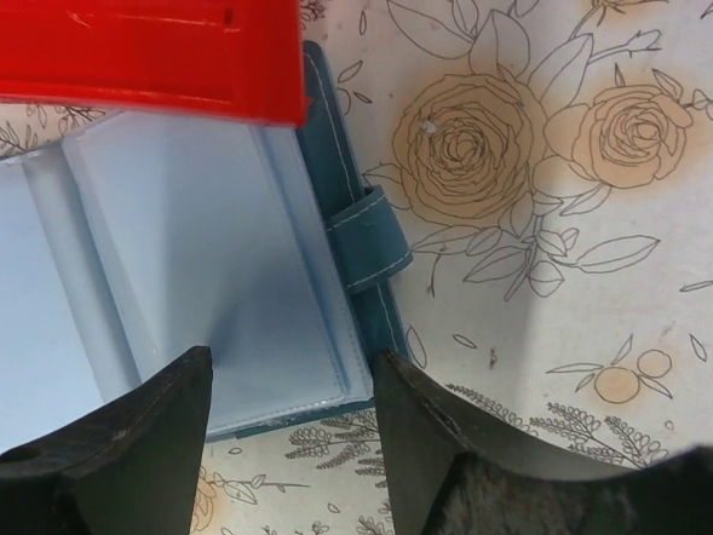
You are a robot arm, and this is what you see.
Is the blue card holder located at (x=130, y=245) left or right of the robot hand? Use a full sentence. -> The blue card holder located at (x=130, y=245) lies to the gripper's left.
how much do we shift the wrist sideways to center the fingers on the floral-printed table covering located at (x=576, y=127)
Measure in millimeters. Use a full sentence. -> To line the gripper up with the floral-printed table covering located at (x=576, y=127), it needs to move 75 mm to the right.
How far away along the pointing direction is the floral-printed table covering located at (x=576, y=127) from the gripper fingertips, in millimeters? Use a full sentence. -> Only counting the approach direction, the floral-printed table covering located at (x=576, y=127) is forward of the fingertip plane by 39 mm.
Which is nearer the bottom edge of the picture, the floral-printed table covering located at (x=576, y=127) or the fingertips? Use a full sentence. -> The fingertips are nearer the bottom of the picture than the floral-printed table covering located at (x=576, y=127).
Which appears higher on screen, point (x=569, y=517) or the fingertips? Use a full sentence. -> In the shot, the fingertips appear higher than point (x=569, y=517).
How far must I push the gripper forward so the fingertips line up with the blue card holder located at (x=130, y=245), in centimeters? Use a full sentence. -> The approach-axis offset between the TCP and the blue card holder located at (x=130, y=245) is 2.8 cm.
